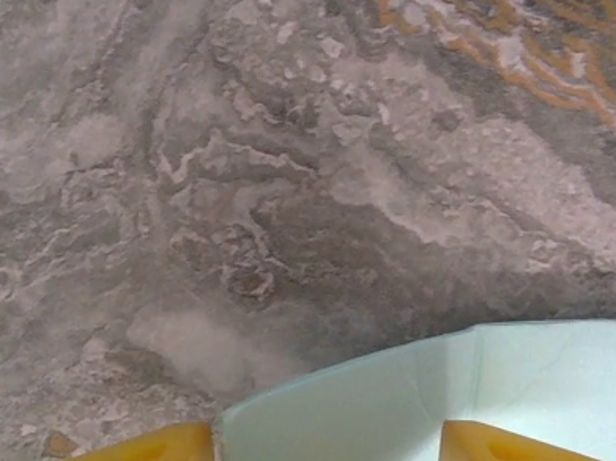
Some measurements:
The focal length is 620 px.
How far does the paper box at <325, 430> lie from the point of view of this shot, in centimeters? 9.8 centimeters, roughly.
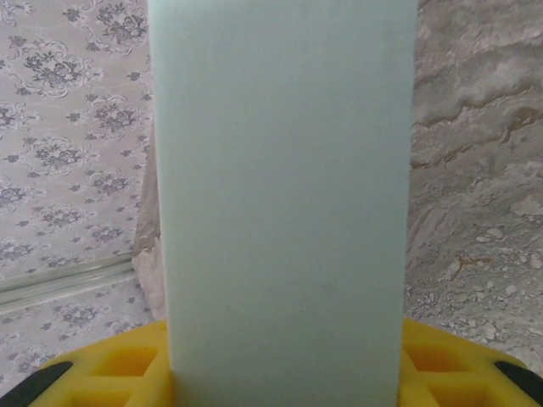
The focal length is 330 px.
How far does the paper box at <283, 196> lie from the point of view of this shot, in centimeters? 5.7 centimeters, roughly.
